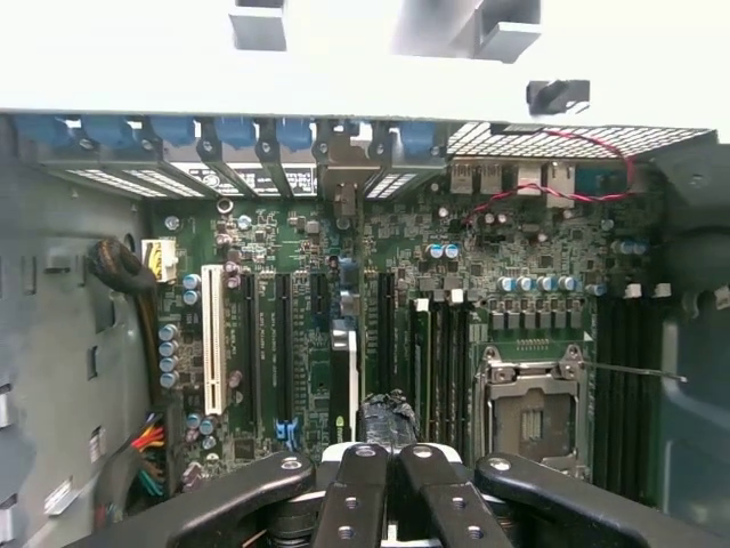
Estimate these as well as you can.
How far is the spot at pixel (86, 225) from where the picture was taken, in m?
About 0.200 m.
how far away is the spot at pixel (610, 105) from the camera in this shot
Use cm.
About 12.9 cm.
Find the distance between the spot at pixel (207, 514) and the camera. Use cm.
About 8.1 cm.
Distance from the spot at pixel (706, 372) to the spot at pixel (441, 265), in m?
About 0.172 m.
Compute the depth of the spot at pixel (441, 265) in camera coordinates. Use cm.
About 27.9 cm.
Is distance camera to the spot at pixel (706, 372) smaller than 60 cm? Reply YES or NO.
YES.
